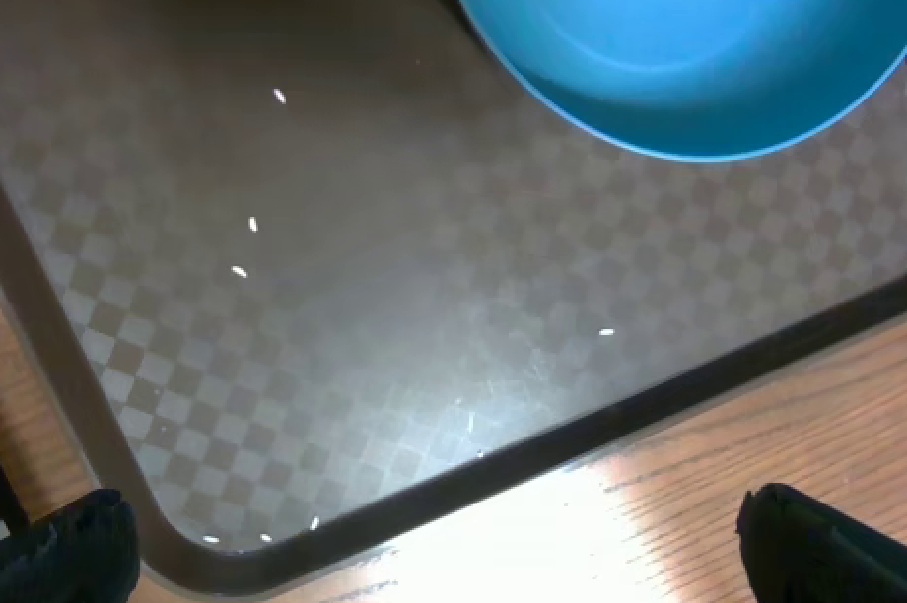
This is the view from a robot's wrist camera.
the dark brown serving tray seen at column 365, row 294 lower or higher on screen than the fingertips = higher
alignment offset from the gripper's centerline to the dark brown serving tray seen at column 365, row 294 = left 3 cm, down 5 cm
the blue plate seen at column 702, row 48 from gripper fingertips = 26 cm
